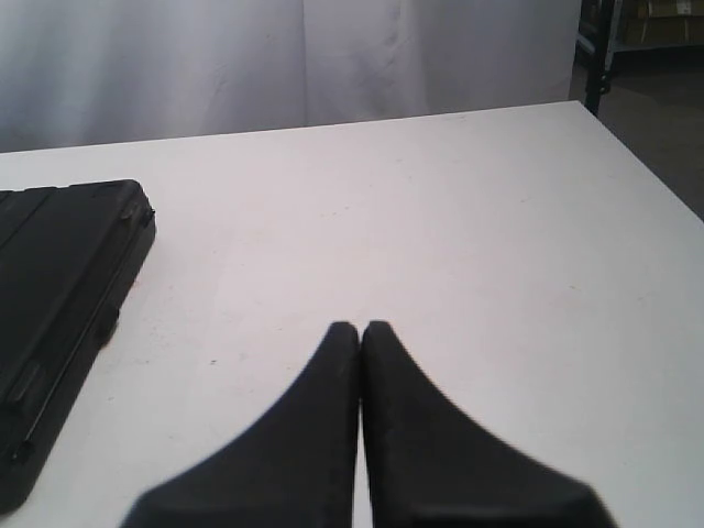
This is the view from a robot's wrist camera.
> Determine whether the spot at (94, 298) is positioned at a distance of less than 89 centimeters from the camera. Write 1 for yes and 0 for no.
1
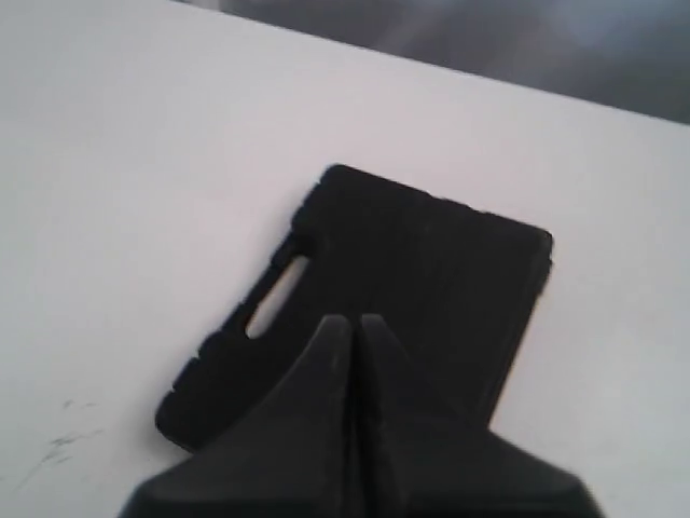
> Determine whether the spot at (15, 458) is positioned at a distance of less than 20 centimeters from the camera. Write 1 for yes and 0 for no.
0
